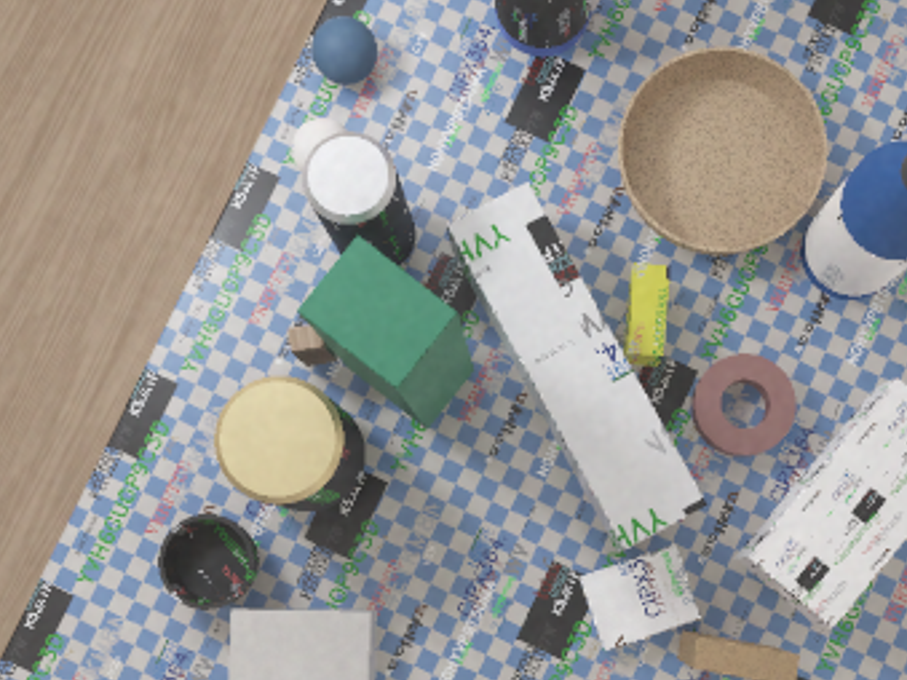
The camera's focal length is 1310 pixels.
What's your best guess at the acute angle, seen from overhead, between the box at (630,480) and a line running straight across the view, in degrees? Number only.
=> 62
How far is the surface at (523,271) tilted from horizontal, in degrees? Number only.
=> 0
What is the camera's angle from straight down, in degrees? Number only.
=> 11
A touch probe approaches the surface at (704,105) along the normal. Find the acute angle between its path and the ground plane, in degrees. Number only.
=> 90
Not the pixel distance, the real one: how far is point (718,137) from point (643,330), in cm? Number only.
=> 15.0
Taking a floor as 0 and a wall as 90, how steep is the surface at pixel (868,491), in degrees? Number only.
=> 0
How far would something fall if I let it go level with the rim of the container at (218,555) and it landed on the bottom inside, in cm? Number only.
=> 2.5
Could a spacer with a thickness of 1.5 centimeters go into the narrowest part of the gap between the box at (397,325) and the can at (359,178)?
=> Yes
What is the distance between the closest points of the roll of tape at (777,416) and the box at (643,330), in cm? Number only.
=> 2.8
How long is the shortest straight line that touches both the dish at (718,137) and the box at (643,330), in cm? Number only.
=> 1.7
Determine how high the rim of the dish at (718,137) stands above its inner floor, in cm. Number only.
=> 3.3
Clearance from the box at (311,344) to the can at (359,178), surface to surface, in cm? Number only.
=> 4.7
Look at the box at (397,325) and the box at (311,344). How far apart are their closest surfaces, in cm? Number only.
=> 1.0
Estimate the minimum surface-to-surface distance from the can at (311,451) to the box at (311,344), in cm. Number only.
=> 2.1
